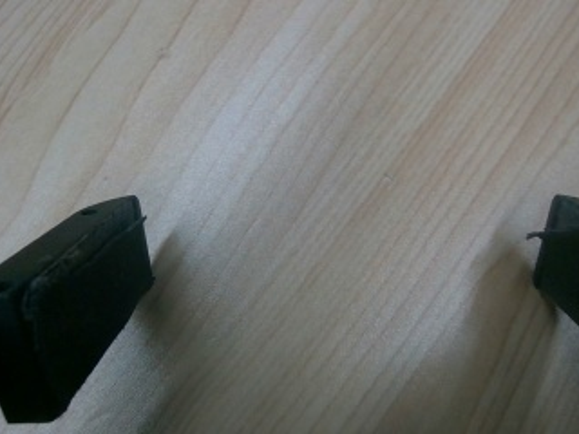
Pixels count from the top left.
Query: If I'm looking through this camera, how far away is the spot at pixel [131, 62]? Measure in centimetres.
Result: The camera sees the spot at pixel [131, 62] at a depth of 12.0 centimetres.
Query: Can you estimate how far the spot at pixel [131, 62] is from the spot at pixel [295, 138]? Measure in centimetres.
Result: The estimated distance from the spot at pixel [131, 62] to the spot at pixel [295, 138] is 5.6 centimetres.
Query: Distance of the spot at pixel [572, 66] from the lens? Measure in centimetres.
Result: By my estimate, the spot at pixel [572, 66] is 11.2 centimetres from the camera.
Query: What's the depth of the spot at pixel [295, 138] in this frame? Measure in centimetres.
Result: The distance between the lens and the spot at pixel [295, 138] is 10.9 centimetres.
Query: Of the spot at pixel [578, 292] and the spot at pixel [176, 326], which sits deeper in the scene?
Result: Looking at the spot at pixel [578, 292] and the spot at pixel [176, 326], the one further back is the spot at pixel [176, 326].
